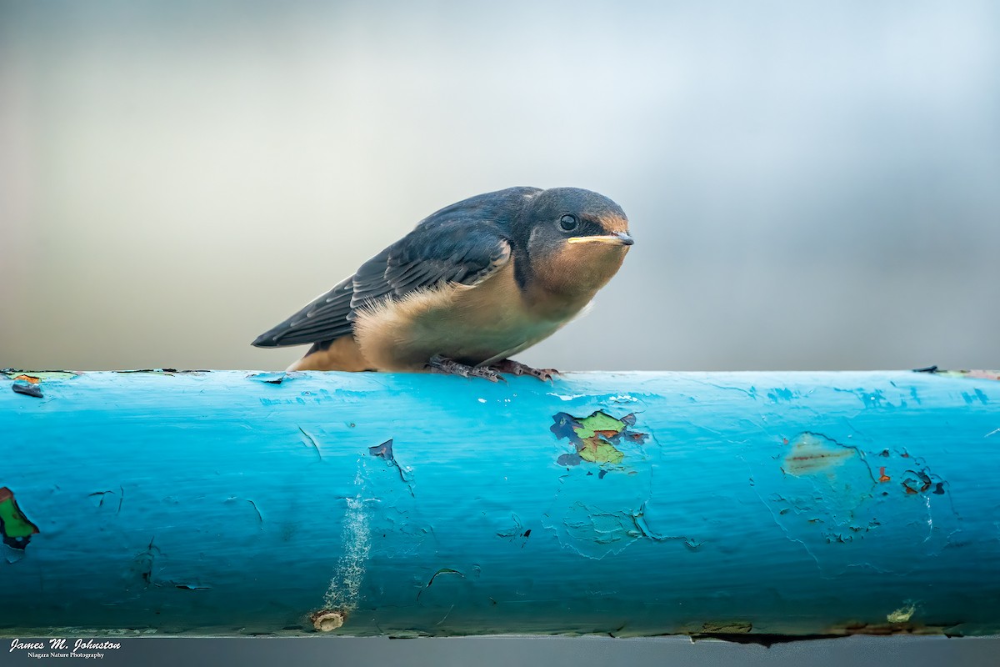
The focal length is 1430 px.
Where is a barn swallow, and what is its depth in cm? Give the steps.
Position in the image: (466, 286)
Opposite edges: (259, 346), (625, 226)
Apparent size = √((625 - 259)² + (346 - 226)²) = 385 px
Real size ≈ 11.2 cm
Depth = focal length · real size / apparent size = 1430 · 11.2 / 385 = 41.6 cm
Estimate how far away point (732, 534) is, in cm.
30.2
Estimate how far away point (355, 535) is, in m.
0.298
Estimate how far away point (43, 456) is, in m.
0.293
